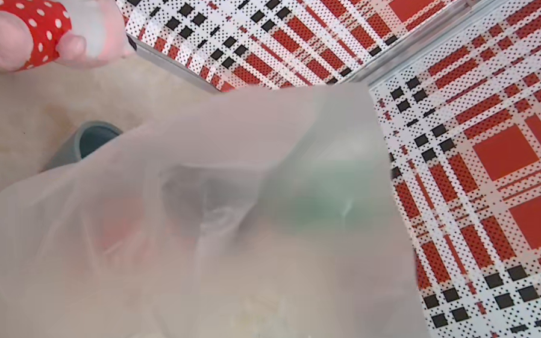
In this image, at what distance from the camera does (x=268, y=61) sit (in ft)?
2.68

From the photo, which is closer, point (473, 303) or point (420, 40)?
point (473, 303)

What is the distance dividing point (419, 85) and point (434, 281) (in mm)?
346

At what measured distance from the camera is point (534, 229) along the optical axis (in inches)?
27.38

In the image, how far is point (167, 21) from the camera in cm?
66.9

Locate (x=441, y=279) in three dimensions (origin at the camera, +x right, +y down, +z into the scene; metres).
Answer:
(0.283, 0.178, 0.752)

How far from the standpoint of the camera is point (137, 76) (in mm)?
582

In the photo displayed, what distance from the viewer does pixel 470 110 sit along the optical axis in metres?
0.79

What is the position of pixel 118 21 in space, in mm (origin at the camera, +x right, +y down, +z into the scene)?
(-182, -165, 463)

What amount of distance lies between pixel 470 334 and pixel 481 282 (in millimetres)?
80

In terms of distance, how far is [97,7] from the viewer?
0.44m

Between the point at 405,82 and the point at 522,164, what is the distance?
9.79 inches

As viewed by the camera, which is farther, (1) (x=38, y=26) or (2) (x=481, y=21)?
(2) (x=481, y=21)

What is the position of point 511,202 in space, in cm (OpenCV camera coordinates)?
(37.5, 5.1, 72.0)

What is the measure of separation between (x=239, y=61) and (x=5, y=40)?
49.8 cm

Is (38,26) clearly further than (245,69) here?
No

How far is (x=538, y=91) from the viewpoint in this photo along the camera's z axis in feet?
2.41

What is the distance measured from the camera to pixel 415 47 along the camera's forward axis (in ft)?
2.79

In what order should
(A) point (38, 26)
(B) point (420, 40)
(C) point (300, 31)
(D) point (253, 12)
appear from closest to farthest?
(A) point (38, 26), (D) point (253, 12), (C) point (300, 31), (B) point (420, 40)

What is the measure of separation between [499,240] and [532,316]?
0.11m

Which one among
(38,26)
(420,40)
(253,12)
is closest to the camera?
(38,26)

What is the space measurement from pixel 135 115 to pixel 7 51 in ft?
0.67

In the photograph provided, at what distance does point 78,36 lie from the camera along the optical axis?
39.8 cm
